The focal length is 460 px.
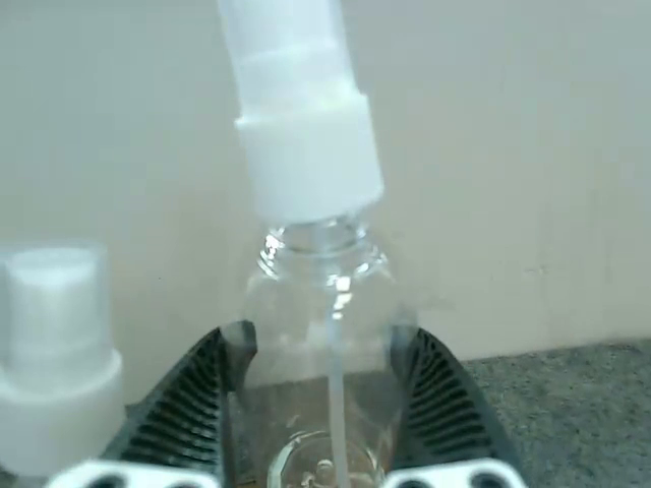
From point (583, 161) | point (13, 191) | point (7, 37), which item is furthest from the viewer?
point (583, 161)

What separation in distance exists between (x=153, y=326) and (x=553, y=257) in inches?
8.62

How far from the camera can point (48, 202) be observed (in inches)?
8.19

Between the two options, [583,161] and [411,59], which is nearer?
[411,59]

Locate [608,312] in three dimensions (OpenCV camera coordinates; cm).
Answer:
(16.1, 4.0, 27.2)

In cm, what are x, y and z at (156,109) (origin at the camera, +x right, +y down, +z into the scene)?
(-7.7, -5.8, 19.8)

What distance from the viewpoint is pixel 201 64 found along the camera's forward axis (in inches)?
7.57

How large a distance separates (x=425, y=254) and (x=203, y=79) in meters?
0.14

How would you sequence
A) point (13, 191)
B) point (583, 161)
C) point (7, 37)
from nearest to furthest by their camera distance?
point (7, 37)
point (13, 191)
point (583, 161)

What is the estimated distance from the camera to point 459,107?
0.21m

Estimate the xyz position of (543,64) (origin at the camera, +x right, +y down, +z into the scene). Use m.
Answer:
(0.095, -0.082, 0.211)

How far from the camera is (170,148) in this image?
20.5cm

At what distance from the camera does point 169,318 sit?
239 mm

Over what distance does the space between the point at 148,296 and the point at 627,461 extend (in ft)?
0.78

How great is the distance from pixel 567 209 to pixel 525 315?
0.07 meters

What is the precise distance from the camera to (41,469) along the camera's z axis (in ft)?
0.29

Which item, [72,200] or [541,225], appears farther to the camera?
[541,225]

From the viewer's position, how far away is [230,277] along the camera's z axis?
0.23m

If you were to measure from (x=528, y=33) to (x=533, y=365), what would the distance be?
176mm

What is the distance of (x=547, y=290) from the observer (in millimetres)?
261

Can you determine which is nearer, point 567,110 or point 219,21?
point 219,21

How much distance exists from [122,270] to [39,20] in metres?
0.11

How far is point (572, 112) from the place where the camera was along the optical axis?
0.729 ft
